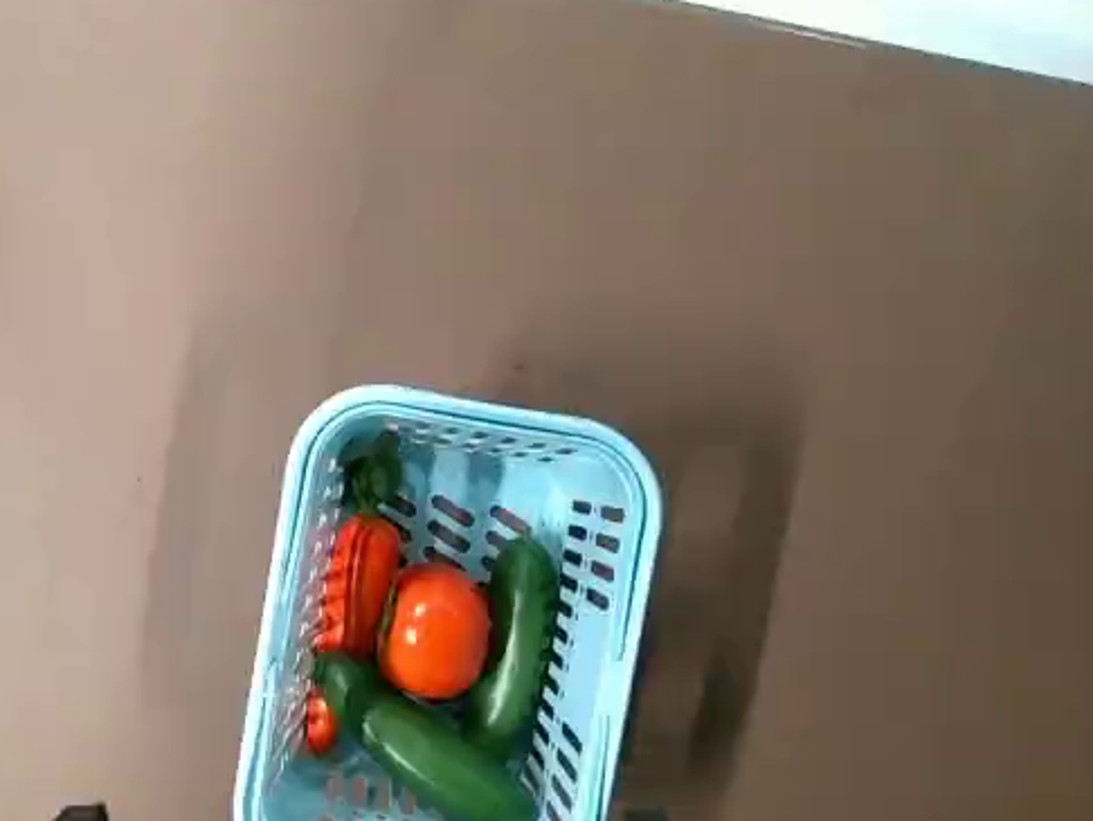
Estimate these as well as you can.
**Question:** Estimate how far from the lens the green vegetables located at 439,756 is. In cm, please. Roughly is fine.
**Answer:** Depth: 53 cm.

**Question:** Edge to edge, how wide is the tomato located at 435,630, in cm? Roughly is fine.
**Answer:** Just about 6 cm.

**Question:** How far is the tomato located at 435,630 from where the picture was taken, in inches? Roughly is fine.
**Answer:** Its depth is about 21 in.

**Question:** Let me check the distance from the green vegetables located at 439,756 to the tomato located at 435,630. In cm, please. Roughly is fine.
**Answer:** I get 8 cm.

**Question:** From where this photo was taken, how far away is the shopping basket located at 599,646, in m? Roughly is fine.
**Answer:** The camera is 0.49 m from the shopping basket located at 599,646.

